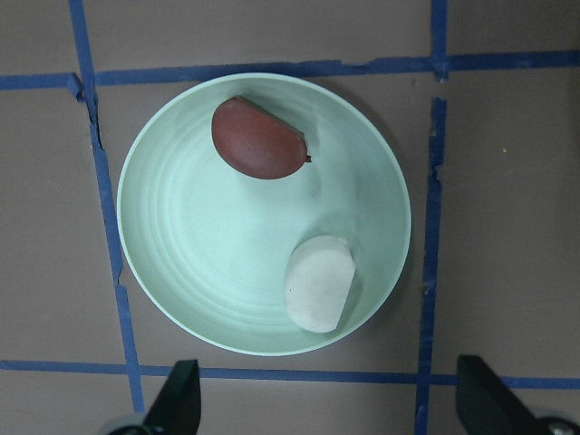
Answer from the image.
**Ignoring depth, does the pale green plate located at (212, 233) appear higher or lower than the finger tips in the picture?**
higher

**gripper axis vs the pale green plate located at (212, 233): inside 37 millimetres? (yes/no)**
no

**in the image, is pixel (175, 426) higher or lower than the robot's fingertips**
lower

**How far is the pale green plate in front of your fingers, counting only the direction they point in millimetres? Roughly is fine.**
157

